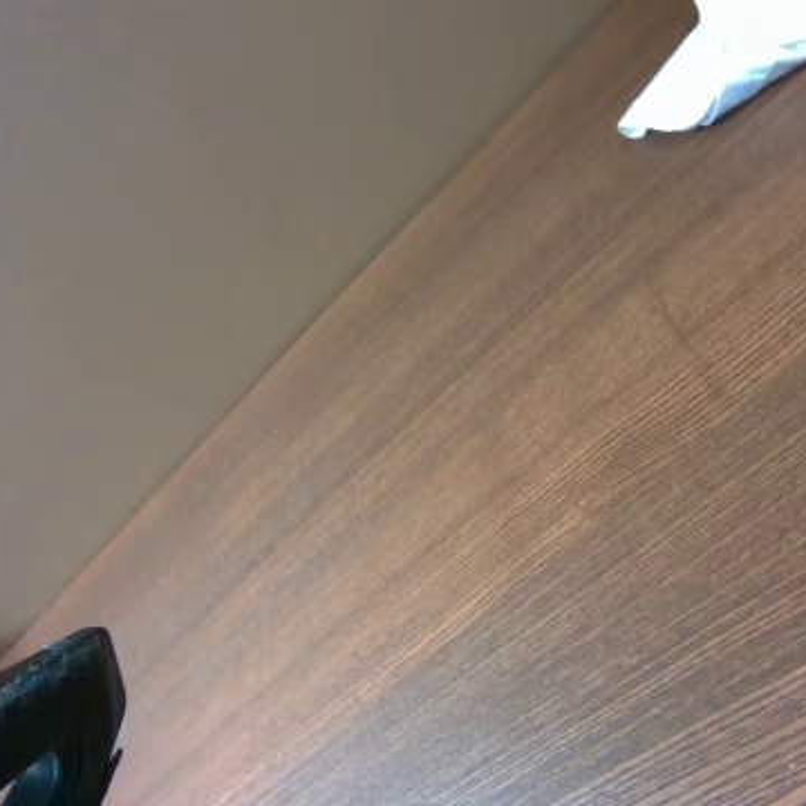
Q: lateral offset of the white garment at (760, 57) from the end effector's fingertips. 13.5cm right
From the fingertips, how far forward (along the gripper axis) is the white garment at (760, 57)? 32.9cm
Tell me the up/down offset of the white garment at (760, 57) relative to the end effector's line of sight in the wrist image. 7.8cm up
